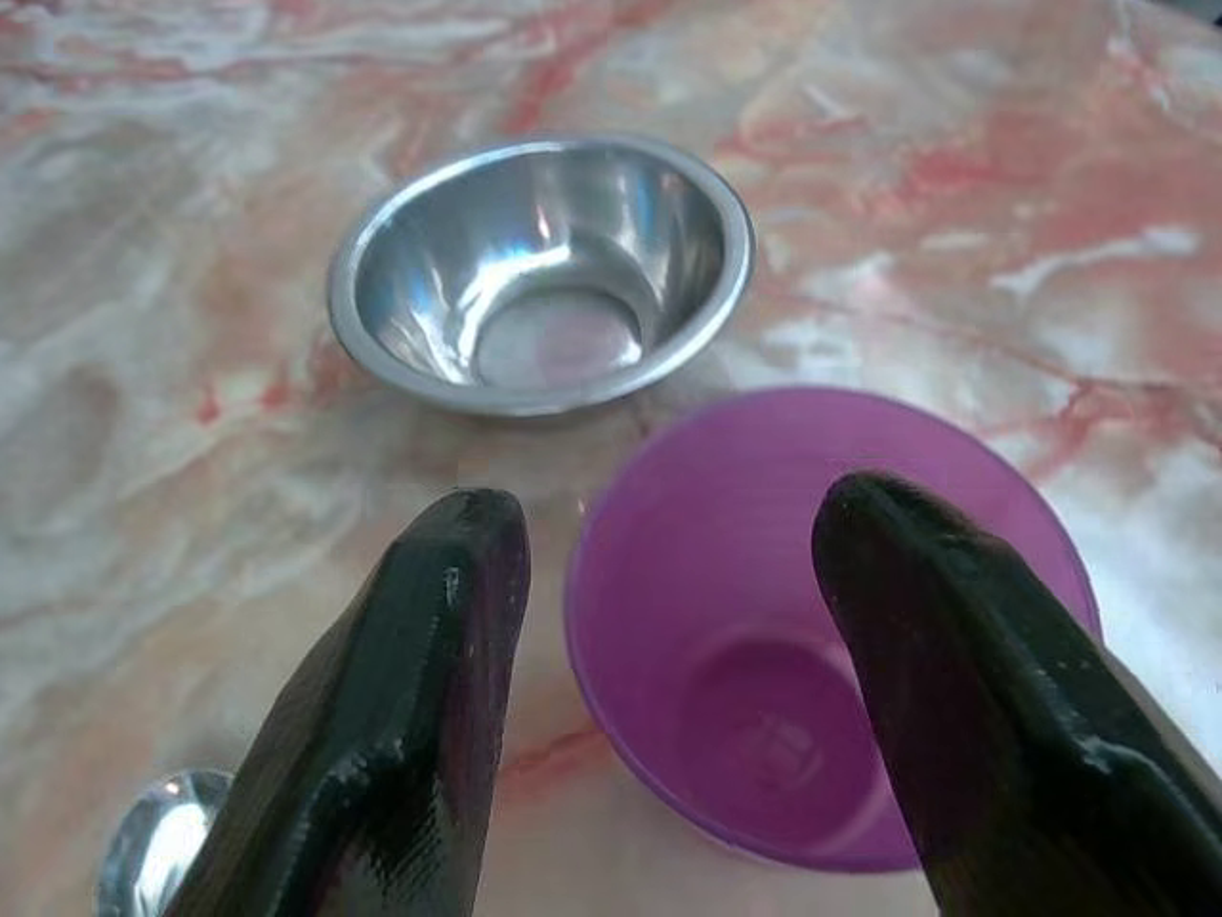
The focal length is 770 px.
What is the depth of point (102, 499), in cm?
24.6
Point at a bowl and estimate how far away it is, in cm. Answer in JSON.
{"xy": [545, 276], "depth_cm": 26.5}
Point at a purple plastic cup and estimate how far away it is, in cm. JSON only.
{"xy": [707, 650], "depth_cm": 18.1}
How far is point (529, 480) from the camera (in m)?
0.232
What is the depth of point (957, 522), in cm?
8.1
